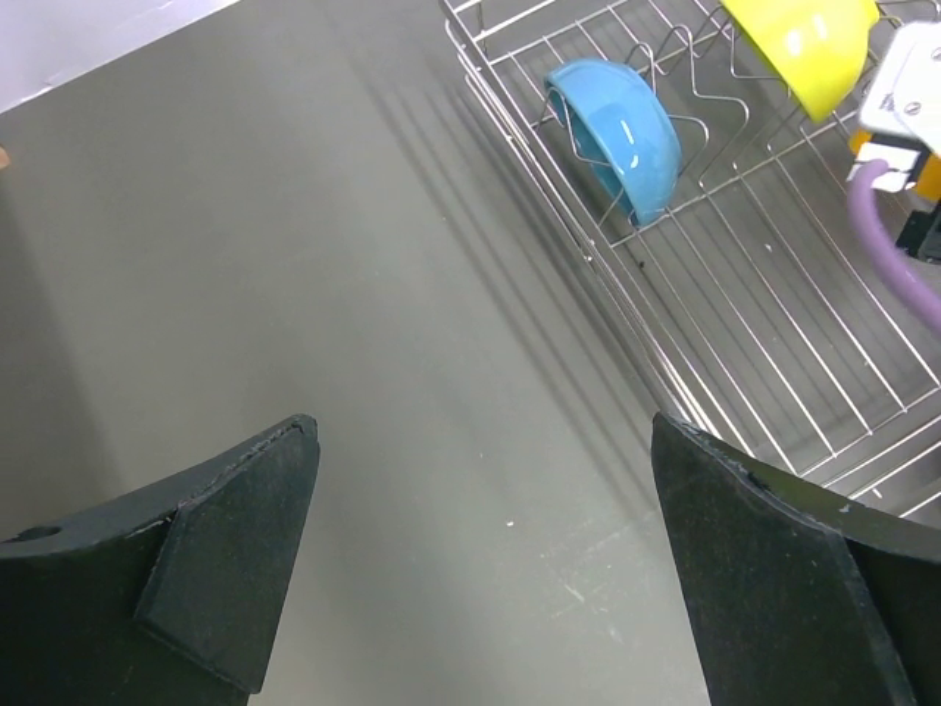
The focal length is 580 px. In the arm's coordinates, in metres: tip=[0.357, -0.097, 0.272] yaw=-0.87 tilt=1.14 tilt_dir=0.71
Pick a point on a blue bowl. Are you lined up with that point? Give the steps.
Blue bowl: pixel (622, 128)
Spot straight below the gripper: (493, 480)
Error right in the picture ~ 0.076 m
Error up in the picture ~ 0.192 m
Picture right, in the arm's axes = (cos(yaw), sin(yaw)) = (cos(-0.87), sin(-0.87)) = (0.645, -0.764)
Picture up, in the arm's axes = (-sin(yaw), cos(yaw)) = (0.764, 0.645)
Move = error right * picture right + error up * picture up = 0.076 * (0.645, -0.764) + 0.192 * (0.764, 0.645) = (0.196, 0.066) m
Target = tip + move = (0.357, -0.097) + (0.196, 0.066) = (0.553, -0.031) m
Distance to move = sqrt(0.196**2 + 0.066**2) = 0.207 m
Lined up (within 0.02 m)? 0.207 >= 0.02, so no
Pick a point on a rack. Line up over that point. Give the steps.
Rack: pixel (762, 330)
Spot straight below the gripper: (493, 480)
Error right in the picture ~ 0.193 m
Error up in the picture ~ 0.106 m
Picture right, in the arm's axes = (cos(yaw), sin(yaw)) = (cos(-0.87), sin(-0.87)) = (0.645, -0.764)
Picture up, in the arm's axes = (-sin(yaw), cos(yaw)) = (0.764, 0.645)
Move = error right * picture right + error up * picture up = 0.193 * (0.645, -0.764) + 0.106 * (0.764, 0.645) = (0.205, -0.079) m
Target = tip + move = (0.357, -0.097) + (0.205, -0.079) = (0.562, -0.176) m
Distance to move = sqrt(0.205**2 + (-0.079)**2) = 0.220 m
Lined up already (within 0.02 m)? 0.220 >= 0.02, so no
